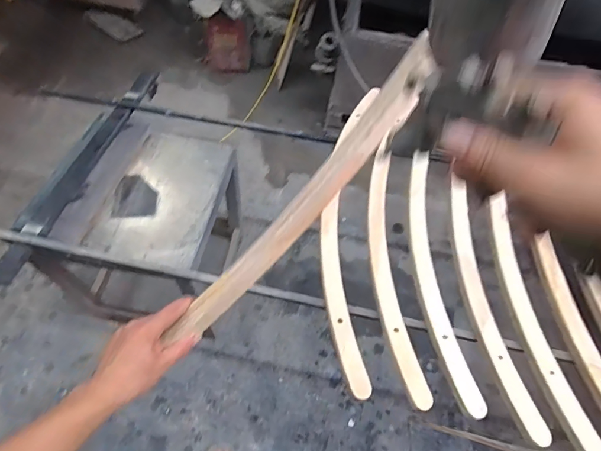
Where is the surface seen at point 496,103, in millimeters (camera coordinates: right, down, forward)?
(108, -67, 209)

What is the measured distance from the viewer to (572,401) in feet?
2.291

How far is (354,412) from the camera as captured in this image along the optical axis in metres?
1.359

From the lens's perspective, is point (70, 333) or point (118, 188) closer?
point (118, 188)

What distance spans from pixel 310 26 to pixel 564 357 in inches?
91.51

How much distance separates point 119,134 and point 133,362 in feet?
2.775

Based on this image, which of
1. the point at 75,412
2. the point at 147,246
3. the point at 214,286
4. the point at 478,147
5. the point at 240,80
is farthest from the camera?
the point at 240,80

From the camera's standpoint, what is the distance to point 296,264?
1.640m

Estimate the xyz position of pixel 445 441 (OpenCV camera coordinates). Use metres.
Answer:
(0.506, 0.751, 1.316)

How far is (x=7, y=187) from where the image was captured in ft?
5.812

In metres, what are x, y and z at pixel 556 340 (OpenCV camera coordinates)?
(0.543, 0.243, 0.802)

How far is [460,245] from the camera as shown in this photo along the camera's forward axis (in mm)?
882

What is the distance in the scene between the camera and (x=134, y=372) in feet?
1.463

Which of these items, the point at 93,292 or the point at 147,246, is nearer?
the point at 147,246

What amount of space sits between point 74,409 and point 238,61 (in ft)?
7.349

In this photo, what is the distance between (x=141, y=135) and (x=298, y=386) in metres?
1.020

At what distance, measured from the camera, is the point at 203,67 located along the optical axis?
2363 millimetres

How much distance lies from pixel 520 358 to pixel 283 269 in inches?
40.30

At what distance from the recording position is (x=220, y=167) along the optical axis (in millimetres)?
1135

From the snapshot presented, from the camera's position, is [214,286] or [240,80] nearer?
[214,286]

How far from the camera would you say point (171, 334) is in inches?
19.47

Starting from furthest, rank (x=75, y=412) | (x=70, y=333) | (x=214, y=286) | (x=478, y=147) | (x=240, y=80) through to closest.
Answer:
(x=240, y=80), (x=70, y=333), (x=214, y=286), (x=75, y=412), (x=478, y=147)

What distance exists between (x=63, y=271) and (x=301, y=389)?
0.976 meters
